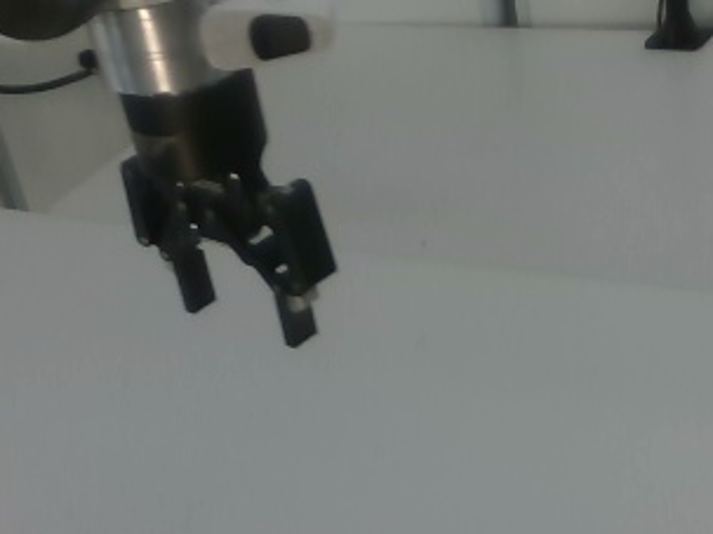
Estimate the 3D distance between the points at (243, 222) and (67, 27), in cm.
16.8
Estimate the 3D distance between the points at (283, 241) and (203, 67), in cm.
10.5
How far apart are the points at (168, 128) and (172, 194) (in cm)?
7.6
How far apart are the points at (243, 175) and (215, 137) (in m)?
0.029
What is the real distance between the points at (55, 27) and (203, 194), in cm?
16.7
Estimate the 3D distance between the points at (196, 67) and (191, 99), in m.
0.026
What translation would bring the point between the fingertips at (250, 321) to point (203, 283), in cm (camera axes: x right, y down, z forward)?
-3.2, -2.4, 2.2
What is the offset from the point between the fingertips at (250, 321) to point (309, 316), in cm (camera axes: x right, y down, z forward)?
3.8, -0.2, -4.4
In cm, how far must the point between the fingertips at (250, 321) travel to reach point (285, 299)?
5.9
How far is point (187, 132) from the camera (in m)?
0.772
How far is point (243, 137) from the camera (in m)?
0.788
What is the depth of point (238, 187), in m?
0.796
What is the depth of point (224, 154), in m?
0.784
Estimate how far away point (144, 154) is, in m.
0.792
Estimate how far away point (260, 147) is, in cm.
80.2
